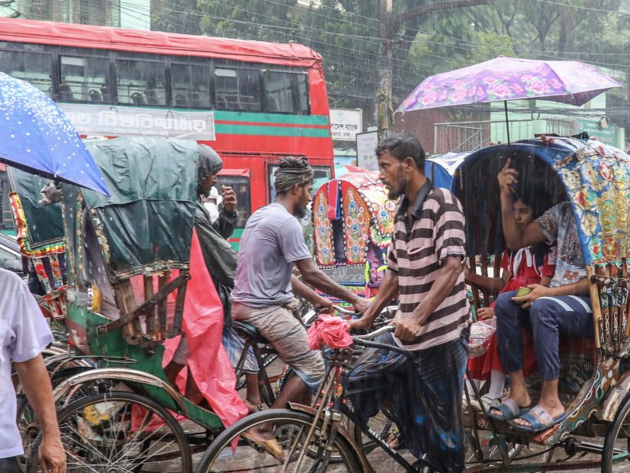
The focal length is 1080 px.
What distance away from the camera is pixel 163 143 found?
5.64 metres

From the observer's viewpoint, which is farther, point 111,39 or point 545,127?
point 545,127

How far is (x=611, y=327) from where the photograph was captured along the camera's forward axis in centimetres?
514

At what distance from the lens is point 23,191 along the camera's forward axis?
5960mm

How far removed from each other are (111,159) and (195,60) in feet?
41.4

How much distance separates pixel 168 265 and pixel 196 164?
1.89 ft

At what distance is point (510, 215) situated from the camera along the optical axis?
542cm

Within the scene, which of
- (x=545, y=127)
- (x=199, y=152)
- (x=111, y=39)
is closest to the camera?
(x=199, y=152)

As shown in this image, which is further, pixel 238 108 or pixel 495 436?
pixel 238 108

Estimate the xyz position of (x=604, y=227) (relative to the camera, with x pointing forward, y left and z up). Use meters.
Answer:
(5.12, -1.40, 0.04)

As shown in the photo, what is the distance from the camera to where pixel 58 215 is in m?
5.99

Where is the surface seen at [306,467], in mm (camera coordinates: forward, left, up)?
(4381, 34, -934)

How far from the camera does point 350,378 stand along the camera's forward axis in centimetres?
460

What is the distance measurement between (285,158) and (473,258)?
1.22 metres

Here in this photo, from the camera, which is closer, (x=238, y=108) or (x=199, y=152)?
(x=199, y=152)

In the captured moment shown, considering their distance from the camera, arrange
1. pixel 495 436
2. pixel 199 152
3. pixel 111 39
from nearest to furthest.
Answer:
1. pixel 495 436
2. pixel 199 152
3. pixel 111 39

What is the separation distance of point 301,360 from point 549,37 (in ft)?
118

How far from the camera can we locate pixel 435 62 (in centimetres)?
3043

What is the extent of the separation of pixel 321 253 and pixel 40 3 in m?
18.3

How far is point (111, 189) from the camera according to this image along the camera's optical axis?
5.39m

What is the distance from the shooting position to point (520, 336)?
515 centimetres

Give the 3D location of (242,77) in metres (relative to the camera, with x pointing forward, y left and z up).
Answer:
(18.25, 1.20, 2.63)

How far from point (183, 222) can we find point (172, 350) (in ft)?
2.10
